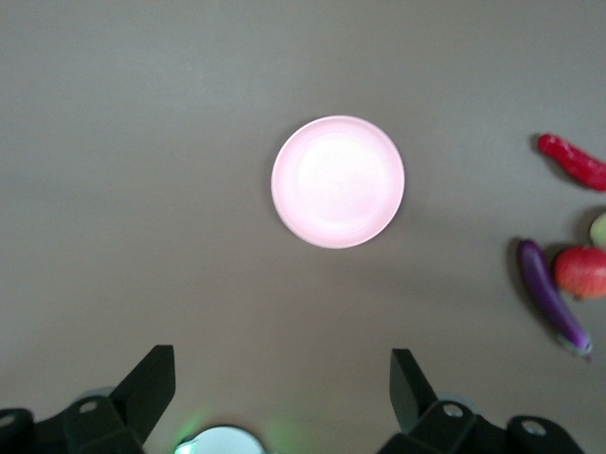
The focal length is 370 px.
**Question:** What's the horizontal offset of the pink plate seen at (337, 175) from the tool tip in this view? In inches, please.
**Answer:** right: 2 in

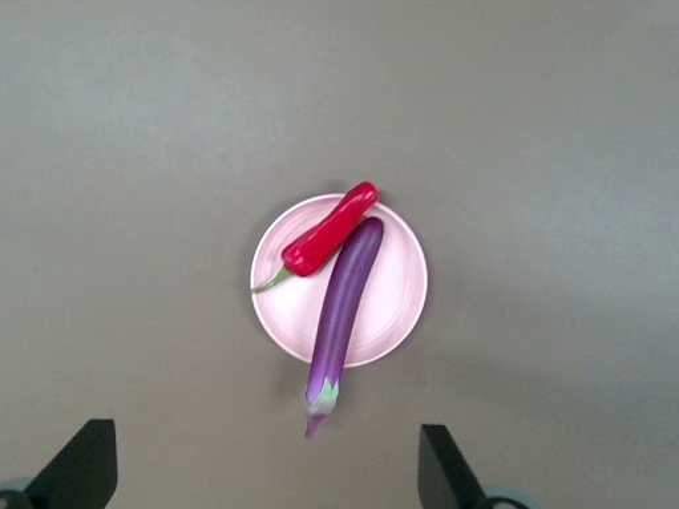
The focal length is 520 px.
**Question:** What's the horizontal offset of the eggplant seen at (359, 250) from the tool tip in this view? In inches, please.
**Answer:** right: 3 in

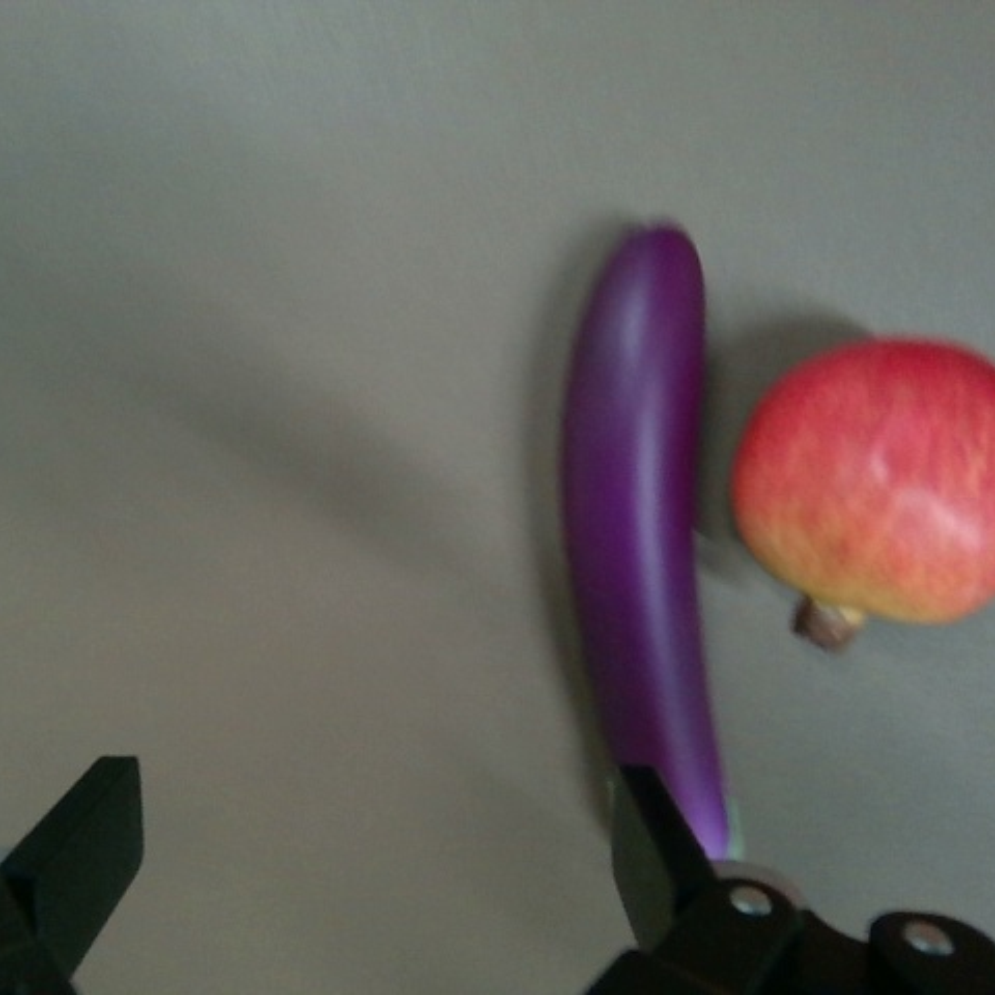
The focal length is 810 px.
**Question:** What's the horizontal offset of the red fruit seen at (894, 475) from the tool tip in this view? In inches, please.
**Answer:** right: 5 in

